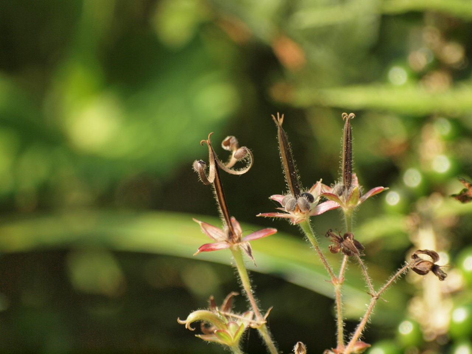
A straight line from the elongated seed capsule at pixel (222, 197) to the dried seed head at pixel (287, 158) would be 0.5 inches long.
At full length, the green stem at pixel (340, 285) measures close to 1.0 inches.
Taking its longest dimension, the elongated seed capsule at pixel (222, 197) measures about 0.7 inches.
